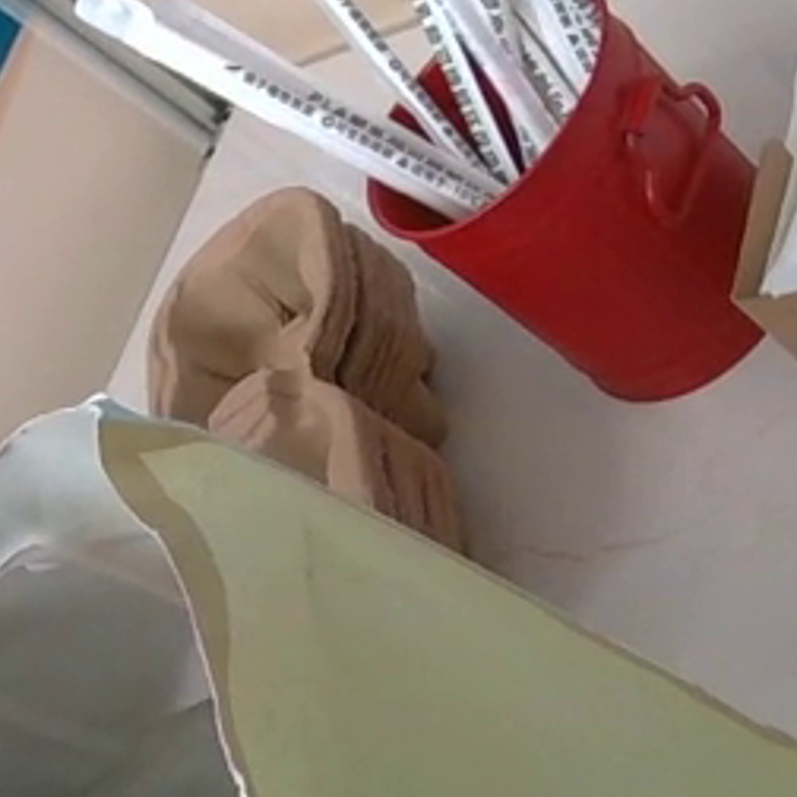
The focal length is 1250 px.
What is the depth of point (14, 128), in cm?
85.0
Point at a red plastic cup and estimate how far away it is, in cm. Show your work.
Pixel: (611, 245)
Endpoints: (517, 317), (712, 96)
Apparent span = sqrt((712 - 517)^2 + (317 - 96)^2) = 295 px
Actual span: about 8.9 cm
Distance from the camera = focal length * actual span / apparent span = 1250 * 8.9 / 295 = 37.7 cm
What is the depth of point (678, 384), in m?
0.428
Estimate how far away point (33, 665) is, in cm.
16.6
